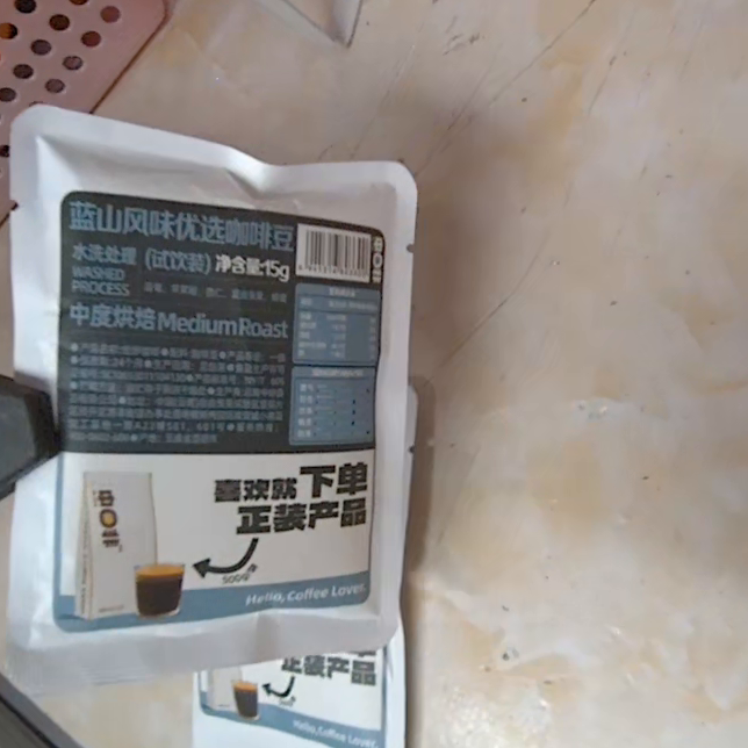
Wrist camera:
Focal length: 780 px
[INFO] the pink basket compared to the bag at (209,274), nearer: bag
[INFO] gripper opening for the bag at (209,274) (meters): 0.091
